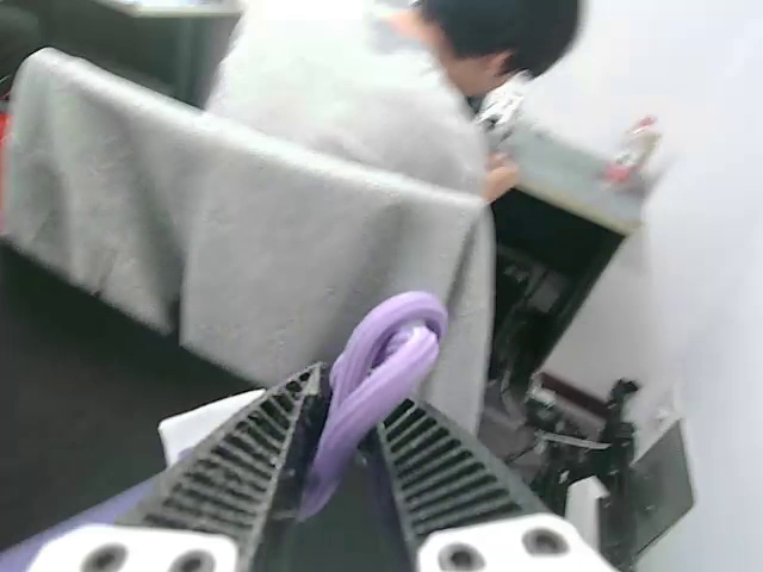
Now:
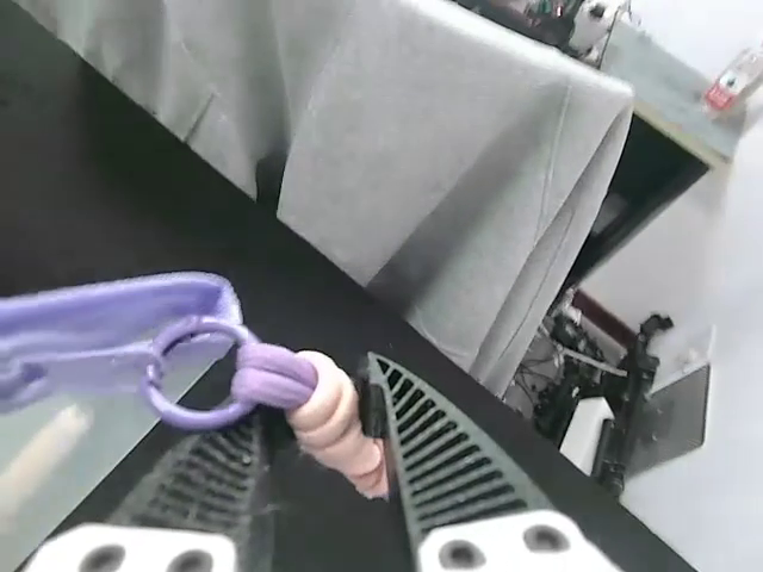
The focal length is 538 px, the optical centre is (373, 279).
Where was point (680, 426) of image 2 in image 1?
[670, 488]
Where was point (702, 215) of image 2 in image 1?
[634, 279]
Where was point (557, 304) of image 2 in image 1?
[524, 389]
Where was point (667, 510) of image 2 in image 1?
out of view
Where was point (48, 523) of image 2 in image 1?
out of view
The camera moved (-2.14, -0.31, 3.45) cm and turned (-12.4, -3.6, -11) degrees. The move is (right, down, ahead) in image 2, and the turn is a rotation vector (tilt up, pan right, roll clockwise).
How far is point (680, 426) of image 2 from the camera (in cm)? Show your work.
Match in image 1: (670, 488)
Lens distortion: small
With the camera's turn undone = (670, 488) rotated by (12.4, 3.6, 11) degrees = (660, 421)
Shift in x = 660 - 680 = -20 px
Pixels from centre = 660 - 373 = 287 px
Depth = (focal length × move right - pixels from centre × move ahead) / shift = (538 × (-2.14) - 287 × 3.45) / (-20) = (-1151.32 - 990.15) / (-20) = -2141.47 / (-20) = 107.1 cm
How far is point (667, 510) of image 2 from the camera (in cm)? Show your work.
Match in image 1: out of view, so can't triangulate
Depth by eye ≈ 95.2 cm
